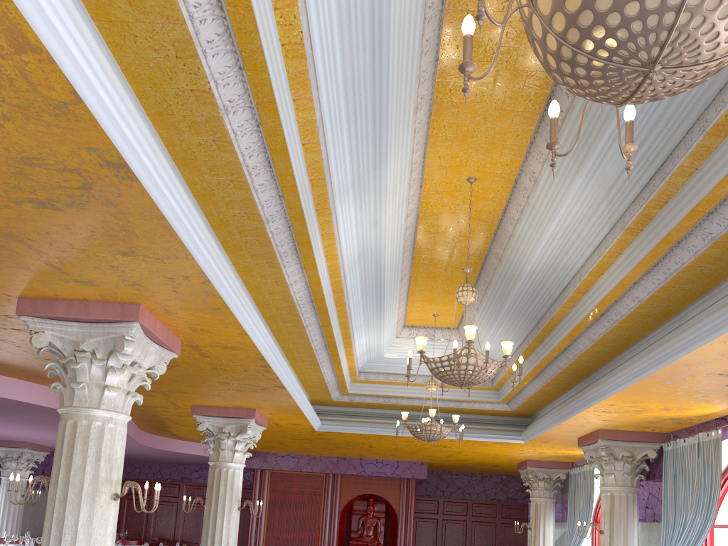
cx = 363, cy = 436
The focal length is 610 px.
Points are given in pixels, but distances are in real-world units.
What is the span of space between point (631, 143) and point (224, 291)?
10.7 ft

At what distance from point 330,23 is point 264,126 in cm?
67

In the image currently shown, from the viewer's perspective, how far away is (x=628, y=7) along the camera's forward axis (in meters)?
1.57

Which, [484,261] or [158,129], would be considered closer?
[158,129]

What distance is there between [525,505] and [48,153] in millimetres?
17026

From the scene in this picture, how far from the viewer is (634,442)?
31.6 ft

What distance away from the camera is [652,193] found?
4.53m

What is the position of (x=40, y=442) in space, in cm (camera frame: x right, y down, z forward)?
(-781, 14, 1468)

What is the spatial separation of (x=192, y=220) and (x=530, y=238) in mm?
3797

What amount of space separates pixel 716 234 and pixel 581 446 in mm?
6377

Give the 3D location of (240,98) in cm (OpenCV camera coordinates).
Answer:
(-69, -189, 340)

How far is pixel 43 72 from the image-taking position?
2410 millimetres

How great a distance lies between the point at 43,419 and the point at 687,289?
9.79 meters

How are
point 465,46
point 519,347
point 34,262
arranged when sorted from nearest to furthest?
1. point 465,46
2. point 34,262
3. point 519,347

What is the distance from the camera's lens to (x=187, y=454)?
15.4 meters

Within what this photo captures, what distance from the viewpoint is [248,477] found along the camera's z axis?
18765mm

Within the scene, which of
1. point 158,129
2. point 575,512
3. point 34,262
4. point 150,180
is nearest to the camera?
point 150,180

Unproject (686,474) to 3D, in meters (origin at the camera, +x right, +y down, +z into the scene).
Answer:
(4.59, 0.54, 8.67)

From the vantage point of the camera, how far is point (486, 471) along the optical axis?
17954 mm

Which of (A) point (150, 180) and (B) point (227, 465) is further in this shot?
(B) point (227, 465)

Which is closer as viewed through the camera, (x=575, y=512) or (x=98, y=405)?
(x=98, y=405)

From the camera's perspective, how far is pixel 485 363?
204 inches

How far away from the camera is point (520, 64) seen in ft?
14.6
